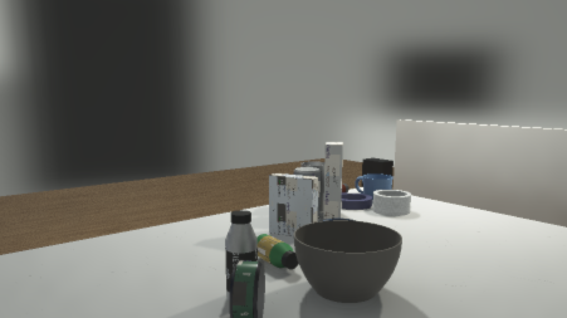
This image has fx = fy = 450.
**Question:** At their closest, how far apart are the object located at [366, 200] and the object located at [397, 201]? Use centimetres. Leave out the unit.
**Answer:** 1.1

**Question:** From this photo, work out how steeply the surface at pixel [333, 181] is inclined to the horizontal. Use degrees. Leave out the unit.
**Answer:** 90

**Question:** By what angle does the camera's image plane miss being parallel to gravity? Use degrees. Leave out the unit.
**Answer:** 8

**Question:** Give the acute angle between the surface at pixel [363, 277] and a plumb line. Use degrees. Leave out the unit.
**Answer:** 17

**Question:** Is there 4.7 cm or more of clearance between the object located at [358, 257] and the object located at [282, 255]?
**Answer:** nope

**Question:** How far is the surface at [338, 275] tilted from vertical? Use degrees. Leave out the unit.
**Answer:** 17

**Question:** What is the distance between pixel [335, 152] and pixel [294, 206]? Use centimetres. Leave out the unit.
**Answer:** 19.8

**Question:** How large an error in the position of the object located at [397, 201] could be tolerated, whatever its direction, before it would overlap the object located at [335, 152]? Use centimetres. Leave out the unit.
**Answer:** 8.7

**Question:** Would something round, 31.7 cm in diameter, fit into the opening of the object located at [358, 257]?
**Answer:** nope

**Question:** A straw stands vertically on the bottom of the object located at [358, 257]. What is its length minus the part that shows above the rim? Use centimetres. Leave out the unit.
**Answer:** 8.7

